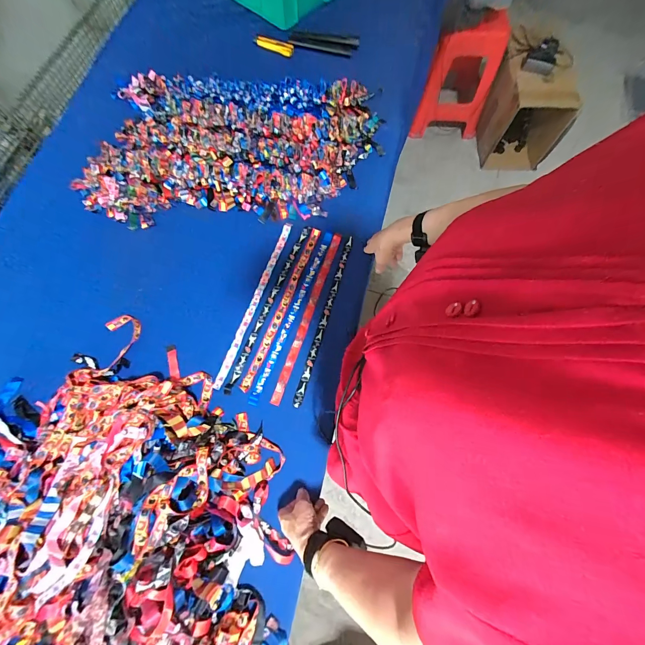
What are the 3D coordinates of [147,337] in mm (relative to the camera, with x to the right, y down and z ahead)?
(-416, 37, 746)

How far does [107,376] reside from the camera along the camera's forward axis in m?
0.695

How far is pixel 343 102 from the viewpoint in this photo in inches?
37.19

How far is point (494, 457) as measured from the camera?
0.546 ft

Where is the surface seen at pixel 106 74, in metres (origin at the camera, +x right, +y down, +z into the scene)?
(-0.628, -0.721, 0.916)

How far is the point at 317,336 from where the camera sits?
2.462ft

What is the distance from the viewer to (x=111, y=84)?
92.8cm

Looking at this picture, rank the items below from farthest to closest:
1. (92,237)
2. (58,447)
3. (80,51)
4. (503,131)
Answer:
1. (503,131)
2. (80,51)
3. (92,237)
4. (58,447)

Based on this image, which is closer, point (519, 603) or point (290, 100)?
point (519, 603)

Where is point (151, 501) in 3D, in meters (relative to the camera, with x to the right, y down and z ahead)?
(-0.313, 0.328, 0.574)

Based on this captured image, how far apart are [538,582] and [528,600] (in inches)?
0.46

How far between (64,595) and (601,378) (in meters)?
0.840

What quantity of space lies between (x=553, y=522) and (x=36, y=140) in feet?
6.068

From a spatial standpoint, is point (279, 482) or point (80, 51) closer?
point (279, 482)

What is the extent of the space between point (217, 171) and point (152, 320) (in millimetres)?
436

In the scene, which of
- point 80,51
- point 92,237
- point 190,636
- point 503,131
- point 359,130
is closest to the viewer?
point 190,636

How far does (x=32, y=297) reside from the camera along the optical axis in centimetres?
76.5

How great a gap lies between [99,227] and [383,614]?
98.6cm

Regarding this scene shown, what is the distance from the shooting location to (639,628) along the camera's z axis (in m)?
0.124

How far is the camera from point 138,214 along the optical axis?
835mm

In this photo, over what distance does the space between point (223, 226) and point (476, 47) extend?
1842mm

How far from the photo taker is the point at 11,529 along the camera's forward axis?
56.0 cm
